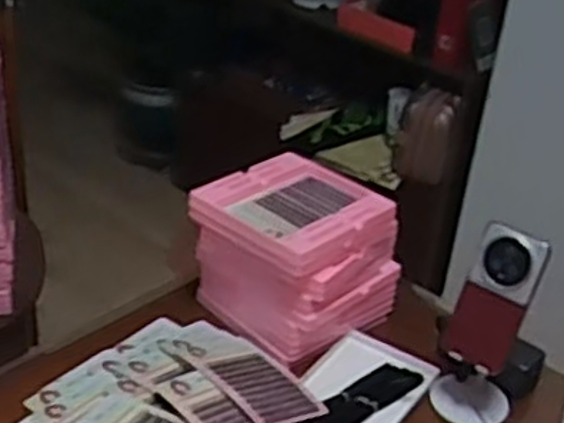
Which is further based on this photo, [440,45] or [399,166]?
[399,166]

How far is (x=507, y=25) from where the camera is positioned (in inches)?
85.51

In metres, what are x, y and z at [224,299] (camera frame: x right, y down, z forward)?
(-0.077, 0.118, 1.249)

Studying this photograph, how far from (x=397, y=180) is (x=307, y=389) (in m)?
1.435

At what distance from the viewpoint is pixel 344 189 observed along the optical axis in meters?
1.248

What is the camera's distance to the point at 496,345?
3.564ft

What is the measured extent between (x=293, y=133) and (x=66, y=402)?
1.647m

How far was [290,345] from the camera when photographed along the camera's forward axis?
117.1 cm

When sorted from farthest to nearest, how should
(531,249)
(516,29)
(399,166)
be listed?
(399,166), (516,29), (531,249)

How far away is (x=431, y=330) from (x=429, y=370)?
6.8cm

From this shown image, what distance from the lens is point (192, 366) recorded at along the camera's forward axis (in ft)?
3.641

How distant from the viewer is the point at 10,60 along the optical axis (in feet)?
6.498

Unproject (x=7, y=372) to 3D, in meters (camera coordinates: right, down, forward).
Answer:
(-0.340, 0.200, 1.156)

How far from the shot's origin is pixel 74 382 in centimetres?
111.0

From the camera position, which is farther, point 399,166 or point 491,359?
point 399,166

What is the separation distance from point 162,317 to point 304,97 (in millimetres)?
1665

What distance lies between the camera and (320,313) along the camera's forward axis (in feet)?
3.905

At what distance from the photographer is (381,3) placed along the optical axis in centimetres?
246.4

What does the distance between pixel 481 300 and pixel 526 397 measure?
0.179 meters

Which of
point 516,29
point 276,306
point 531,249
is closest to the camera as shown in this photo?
point 531,249

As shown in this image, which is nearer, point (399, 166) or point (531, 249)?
point (531, 249)

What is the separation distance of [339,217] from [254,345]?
0.659ft

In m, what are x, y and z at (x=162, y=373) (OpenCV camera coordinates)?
(-0.143, 0.193, 1.103)
